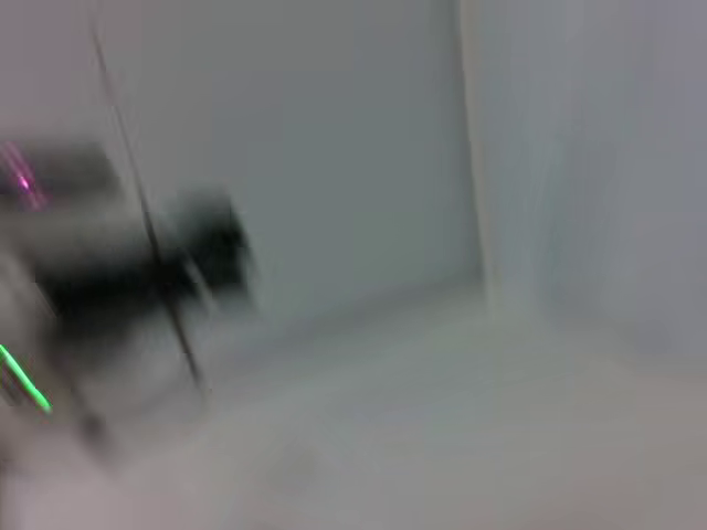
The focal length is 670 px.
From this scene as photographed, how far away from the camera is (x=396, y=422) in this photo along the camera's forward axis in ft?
2.284

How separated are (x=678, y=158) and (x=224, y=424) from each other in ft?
1.805

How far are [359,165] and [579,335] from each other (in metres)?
0.319

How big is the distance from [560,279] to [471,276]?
169 millimetres

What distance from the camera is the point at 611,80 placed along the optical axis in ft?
1.884

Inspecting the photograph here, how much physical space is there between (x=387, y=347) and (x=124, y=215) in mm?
352

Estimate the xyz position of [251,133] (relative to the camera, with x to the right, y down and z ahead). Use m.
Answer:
(-0.124, -0.152, 0.760)

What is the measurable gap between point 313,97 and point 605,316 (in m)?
0.400

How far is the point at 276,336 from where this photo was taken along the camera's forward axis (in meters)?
0.817

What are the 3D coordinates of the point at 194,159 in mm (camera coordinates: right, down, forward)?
(-185, -119, 747)

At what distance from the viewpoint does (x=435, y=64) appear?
806 mm

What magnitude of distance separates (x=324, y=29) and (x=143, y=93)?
212 mm

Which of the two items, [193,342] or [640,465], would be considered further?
[193,342]

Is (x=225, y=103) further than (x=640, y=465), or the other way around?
(x=225, y=103)

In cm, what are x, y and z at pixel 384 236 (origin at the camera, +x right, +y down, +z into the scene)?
(3.0, -3.7, 83.3)

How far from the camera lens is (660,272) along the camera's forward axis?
23.10 inches

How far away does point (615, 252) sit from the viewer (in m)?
0.628

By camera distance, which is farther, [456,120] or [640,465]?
[456,120]

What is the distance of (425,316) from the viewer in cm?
86.5

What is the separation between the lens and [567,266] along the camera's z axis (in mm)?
702

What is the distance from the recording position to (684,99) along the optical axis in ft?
1.691
